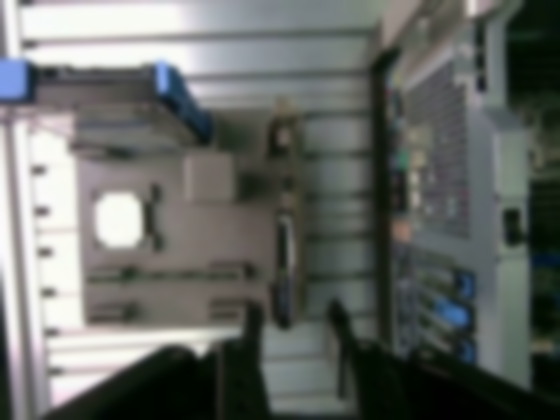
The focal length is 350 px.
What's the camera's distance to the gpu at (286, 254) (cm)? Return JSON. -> {"estimate_cm": 26.0}
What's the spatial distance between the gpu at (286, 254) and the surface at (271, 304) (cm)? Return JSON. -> {"estimate_cm": 5.6}
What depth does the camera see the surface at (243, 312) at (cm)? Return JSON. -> {"estimate_cm": 31.4}
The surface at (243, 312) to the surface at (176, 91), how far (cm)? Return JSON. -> {"estimate_cm": 20.6}
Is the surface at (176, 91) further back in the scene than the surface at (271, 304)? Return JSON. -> {"estimate": false}
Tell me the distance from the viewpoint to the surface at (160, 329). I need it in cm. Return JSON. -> {"estimate_cm": 34.1}
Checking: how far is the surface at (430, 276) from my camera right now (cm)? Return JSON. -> {"estimate_cm": 27.3}
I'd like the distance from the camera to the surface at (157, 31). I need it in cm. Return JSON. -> {"estimate_cm": 33.1}
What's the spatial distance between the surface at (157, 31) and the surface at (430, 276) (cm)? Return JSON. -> {"estimate_cm": 33.5}
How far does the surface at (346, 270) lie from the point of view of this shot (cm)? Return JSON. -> {"estimate_cm": 34.5}
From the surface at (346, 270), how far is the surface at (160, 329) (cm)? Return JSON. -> {"estimate_cm": 19.5}
